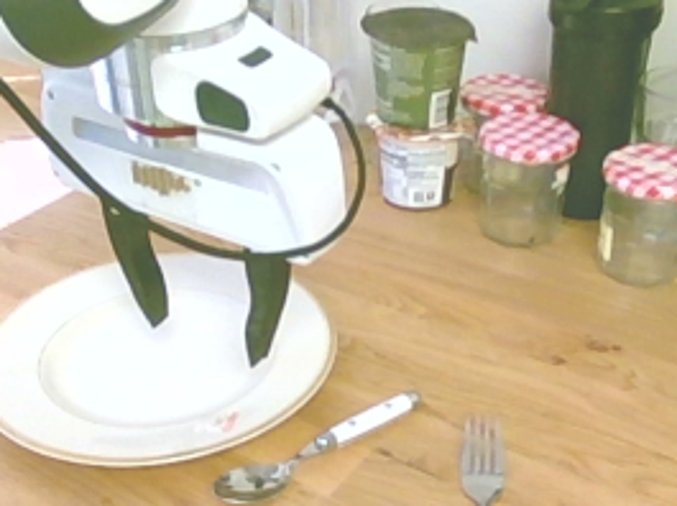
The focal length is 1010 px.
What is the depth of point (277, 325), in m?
0.640
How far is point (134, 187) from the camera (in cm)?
59.7
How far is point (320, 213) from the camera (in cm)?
54.4
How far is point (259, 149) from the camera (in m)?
0.517
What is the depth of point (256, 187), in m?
0.546
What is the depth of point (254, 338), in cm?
63.0
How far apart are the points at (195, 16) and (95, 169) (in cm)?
14.4
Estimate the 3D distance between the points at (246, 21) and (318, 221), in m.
0.109
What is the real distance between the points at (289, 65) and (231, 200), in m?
0.082
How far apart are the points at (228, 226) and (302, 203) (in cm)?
6.3
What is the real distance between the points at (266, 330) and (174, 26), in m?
0.197
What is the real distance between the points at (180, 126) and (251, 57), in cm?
5.7
